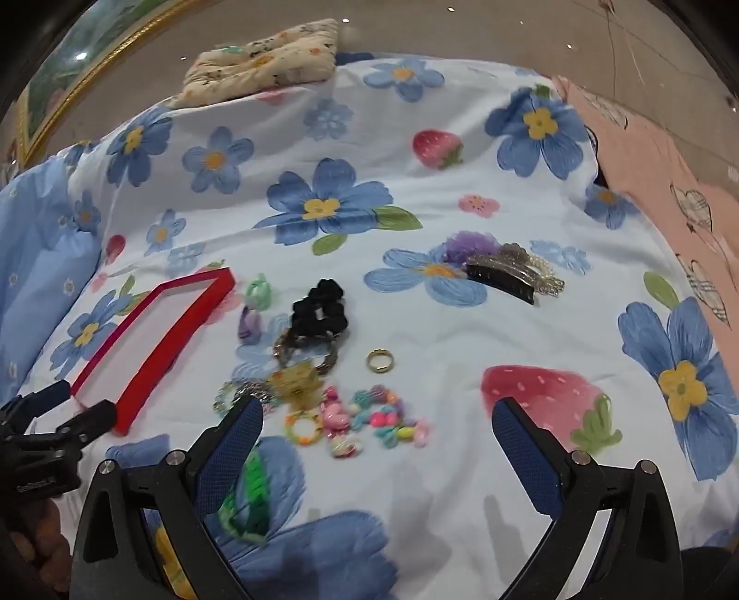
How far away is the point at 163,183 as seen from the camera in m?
0.505

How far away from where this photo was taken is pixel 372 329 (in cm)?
27.7

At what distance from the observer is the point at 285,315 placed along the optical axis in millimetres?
314

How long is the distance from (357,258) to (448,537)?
34.7 centimetres

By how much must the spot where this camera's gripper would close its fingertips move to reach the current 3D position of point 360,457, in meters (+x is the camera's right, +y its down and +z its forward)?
(-0.011, 0.058, 0.046)

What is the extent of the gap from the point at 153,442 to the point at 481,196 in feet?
2.059

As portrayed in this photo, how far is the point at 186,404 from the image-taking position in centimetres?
22.4

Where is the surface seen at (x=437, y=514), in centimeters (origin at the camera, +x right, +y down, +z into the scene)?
(3.6, 11.4, 13.3)

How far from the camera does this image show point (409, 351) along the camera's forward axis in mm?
250

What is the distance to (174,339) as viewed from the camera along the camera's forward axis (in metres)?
0.277

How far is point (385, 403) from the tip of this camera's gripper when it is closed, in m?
0.086

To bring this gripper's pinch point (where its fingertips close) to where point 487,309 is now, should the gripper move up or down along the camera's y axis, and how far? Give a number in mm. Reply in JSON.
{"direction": "up", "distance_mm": 44}

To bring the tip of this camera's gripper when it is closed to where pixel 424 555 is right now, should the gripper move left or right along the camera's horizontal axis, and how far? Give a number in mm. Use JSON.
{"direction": "right", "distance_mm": 26}

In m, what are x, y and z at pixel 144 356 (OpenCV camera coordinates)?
(-0.327, 0.056, 0.302)

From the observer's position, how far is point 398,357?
24.7 centimetres

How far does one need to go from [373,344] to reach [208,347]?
0.641 feet

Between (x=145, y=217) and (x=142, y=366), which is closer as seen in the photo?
(x=142, y=366)

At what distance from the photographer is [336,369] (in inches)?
9.68

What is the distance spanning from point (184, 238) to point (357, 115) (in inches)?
19.07

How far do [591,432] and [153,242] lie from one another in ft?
2.868

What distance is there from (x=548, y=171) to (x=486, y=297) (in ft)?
1.375

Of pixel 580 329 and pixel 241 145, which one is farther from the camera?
pixel 241 145

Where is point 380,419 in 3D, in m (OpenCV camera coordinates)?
(0.004, 0.074, 0.196)

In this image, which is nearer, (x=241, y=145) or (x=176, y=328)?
(x=176, y=328)

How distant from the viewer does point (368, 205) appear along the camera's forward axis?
0.524 meters

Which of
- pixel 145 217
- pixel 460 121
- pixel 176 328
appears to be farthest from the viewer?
pixel 145 217

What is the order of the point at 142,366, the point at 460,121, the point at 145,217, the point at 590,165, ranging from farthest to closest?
the point at 145,217 > the point at 460,121 > the point at 590,165 > the point at 142,366
